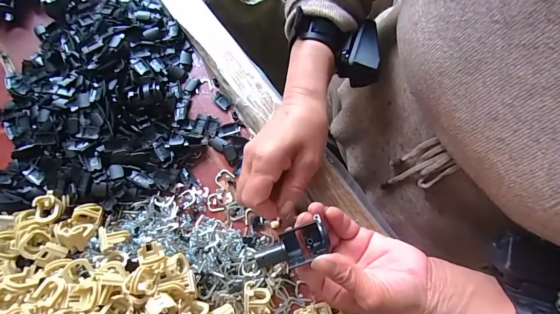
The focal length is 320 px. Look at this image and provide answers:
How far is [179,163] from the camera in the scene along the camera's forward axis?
13.48 inches

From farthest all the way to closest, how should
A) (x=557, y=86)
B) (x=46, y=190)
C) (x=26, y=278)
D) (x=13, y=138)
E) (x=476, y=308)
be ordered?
(x=13, y=138) → (x=46, y=190) → (x=26, y=278) → (x=476, y=308) → (x=557, y=86)

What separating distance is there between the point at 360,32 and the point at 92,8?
343 mm

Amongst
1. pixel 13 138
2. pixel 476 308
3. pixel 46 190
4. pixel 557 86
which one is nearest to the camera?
pixel 557 86

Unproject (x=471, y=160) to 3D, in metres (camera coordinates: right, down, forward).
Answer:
(0.139, 0.003, 0.231)

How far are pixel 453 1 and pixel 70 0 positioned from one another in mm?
437

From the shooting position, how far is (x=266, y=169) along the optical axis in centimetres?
24.7

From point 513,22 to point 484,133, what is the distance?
2.70 inches

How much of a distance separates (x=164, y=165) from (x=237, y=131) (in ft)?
0.283

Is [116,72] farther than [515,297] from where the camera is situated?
Yes

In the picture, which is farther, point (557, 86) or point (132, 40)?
point (132, 40)

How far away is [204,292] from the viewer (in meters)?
0.295

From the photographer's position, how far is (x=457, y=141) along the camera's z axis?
232 millimetres

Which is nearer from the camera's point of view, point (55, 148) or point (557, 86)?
point (557, 86)

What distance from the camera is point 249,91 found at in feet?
1.171

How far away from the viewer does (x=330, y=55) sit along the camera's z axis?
0.296m

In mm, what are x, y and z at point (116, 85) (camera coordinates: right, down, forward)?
(-178, -78, 345)

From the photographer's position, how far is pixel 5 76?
38.6 centimetres

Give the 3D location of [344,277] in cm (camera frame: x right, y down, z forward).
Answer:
(4.4, 8.3, 21.8)

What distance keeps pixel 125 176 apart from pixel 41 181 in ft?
0.273

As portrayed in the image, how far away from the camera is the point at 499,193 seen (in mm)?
224

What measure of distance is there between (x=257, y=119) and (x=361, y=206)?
14.3 centimetres

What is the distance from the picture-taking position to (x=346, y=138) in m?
0.396
